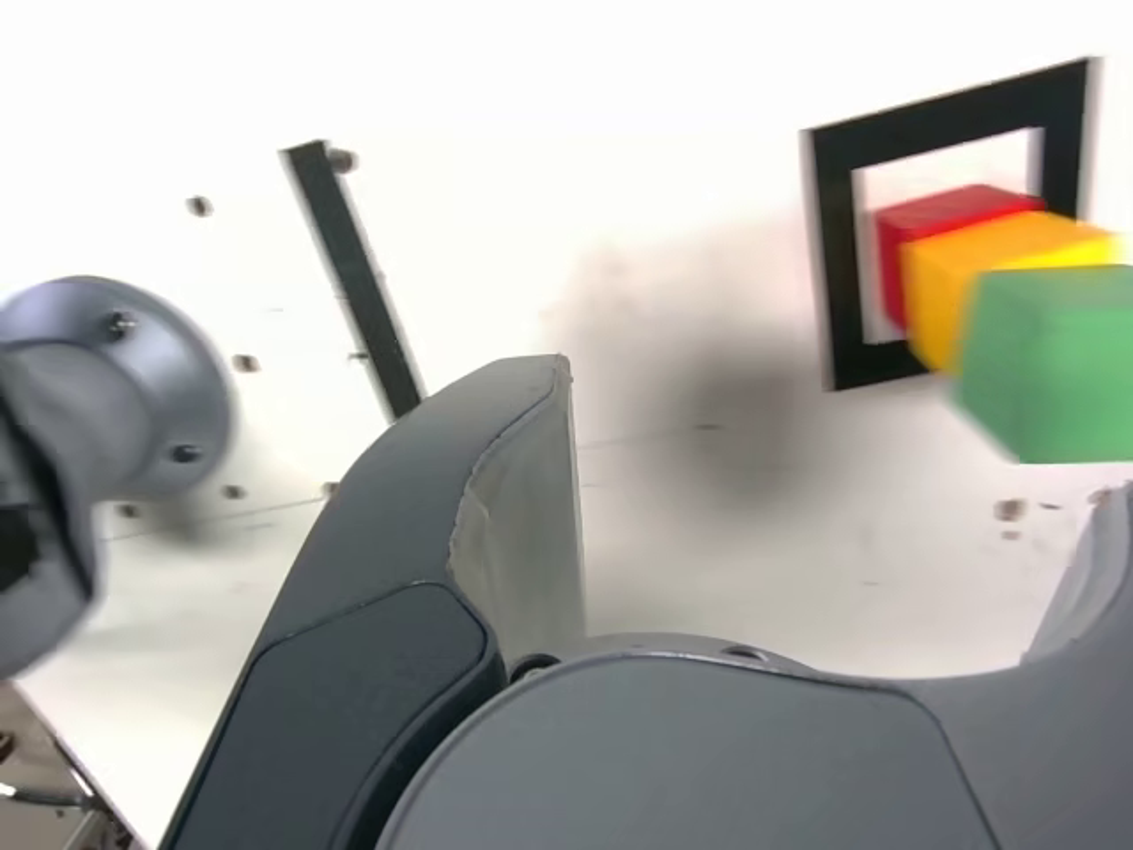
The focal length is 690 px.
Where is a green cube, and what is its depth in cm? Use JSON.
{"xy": [1048, 340], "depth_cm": 15.1}
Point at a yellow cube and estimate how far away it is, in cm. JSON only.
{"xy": [942, 266], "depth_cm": 20.3}
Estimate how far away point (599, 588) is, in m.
0.344
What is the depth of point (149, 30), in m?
0.246
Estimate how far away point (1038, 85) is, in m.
0.237
